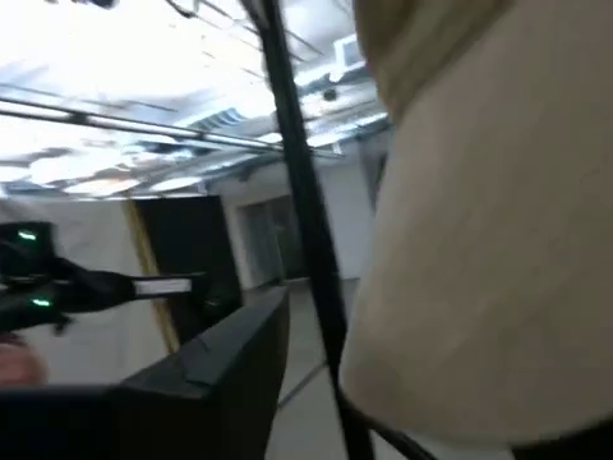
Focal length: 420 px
Input: Next: point [344, 329] or point [116, 353], which is closer to the camera?
Output: Point [344, 329]
Input: Estimate depth: point [282, 40].
Output: Approx. 23.8 in
Input: What's the depth of point [230, 336] in this frame?
Output: Approx. 3.0 in
Input: Depth estimate for point [298, 87], please.
Output: Approx. 24.3 in
Input: Give me the difference in range between point [189, 262] and point [137, 349], the first being farther.
Output: Approx. 23.4 in
Input: Work out how far point [137, 349] is from point [344, 329].
Output: Approx. 78.7 in
